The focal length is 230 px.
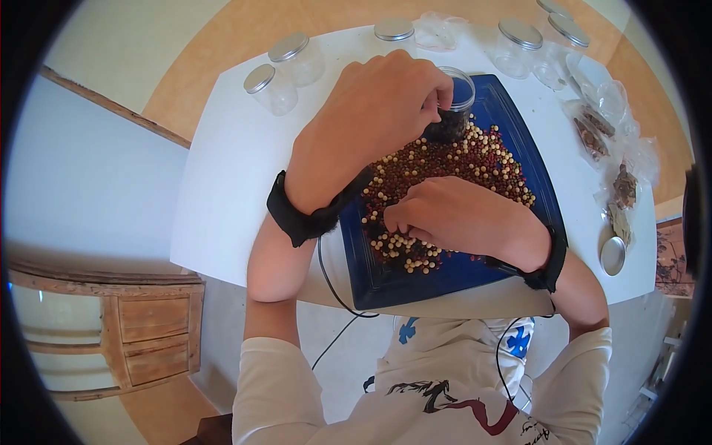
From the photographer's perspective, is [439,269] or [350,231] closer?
[439,269]

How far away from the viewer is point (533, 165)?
241 millimetres

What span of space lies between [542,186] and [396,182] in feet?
0.705

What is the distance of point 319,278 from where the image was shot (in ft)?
1.048

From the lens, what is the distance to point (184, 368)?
1.099m

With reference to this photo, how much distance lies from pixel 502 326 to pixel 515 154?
32.5cm

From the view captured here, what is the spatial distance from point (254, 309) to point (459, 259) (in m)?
0.268

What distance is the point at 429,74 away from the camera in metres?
0.128

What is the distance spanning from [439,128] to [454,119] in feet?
0.083

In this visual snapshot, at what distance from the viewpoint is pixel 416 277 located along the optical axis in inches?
10.79

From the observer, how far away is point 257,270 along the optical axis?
0.248 m

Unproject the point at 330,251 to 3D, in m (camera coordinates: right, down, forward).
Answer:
(-0.034, 0.043, 0.333)

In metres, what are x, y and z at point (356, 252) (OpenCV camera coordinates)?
(0.004, 0.040, 0.296)

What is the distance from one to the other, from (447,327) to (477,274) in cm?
21.2

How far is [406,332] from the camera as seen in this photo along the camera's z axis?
424mm

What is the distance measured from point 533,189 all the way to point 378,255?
0.784ft

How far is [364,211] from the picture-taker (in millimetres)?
305

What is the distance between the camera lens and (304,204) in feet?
0.526

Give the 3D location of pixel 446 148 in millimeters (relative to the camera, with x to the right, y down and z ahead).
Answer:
(130, -104, 289)
